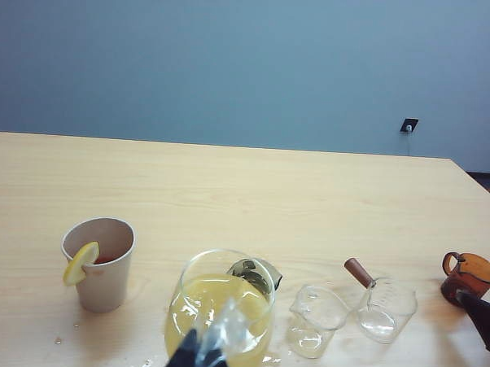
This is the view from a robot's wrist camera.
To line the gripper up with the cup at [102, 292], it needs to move 142 mm left.
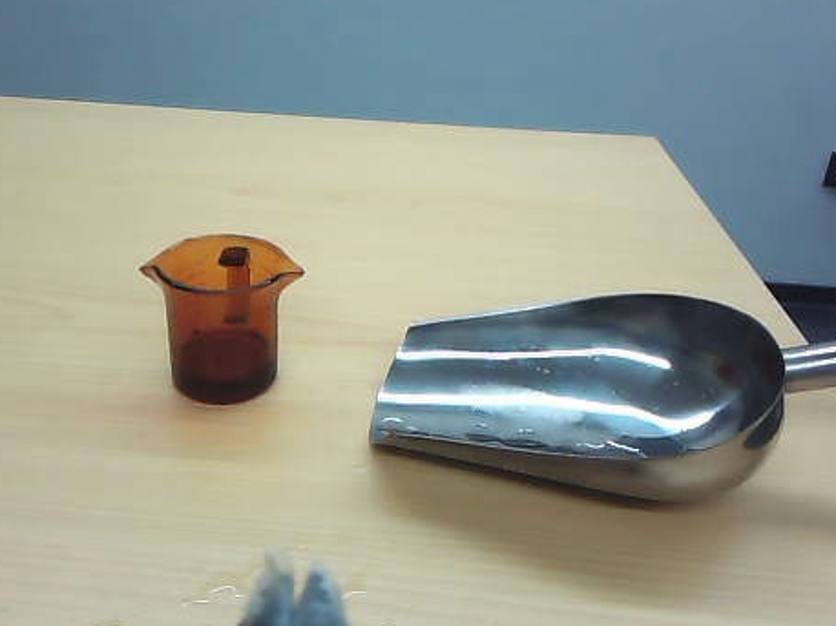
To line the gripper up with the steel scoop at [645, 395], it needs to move 123 mm right.
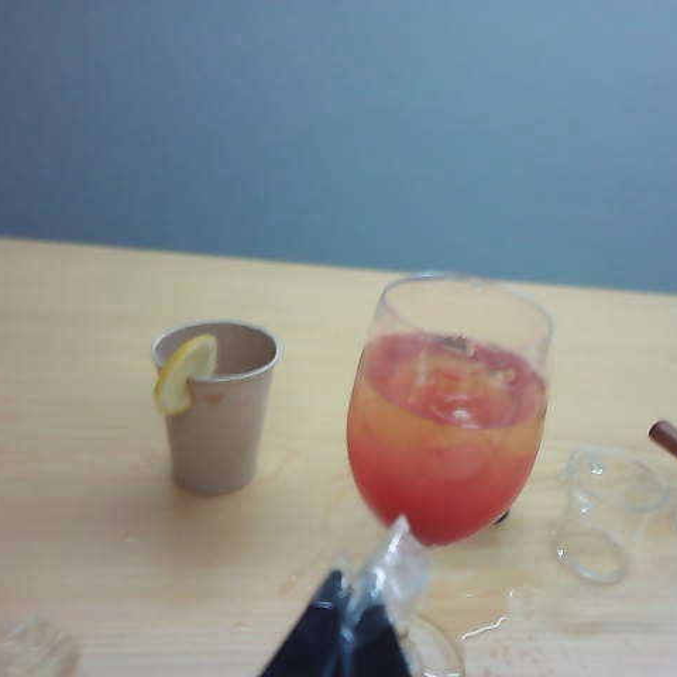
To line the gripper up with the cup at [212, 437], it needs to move 114 mm left.
